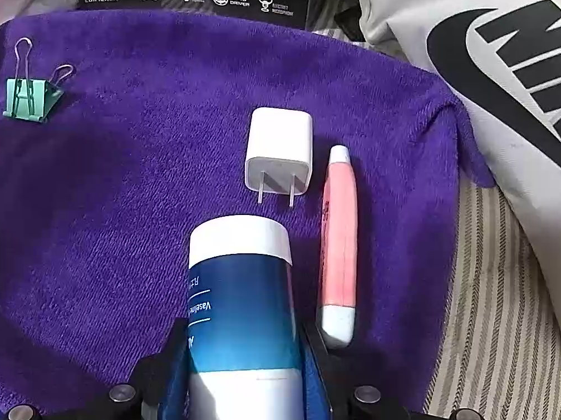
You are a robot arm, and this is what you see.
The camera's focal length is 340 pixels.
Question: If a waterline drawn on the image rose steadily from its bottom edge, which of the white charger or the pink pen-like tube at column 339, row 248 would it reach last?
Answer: the white charger

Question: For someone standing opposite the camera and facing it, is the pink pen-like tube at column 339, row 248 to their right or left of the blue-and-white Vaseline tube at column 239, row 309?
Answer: left

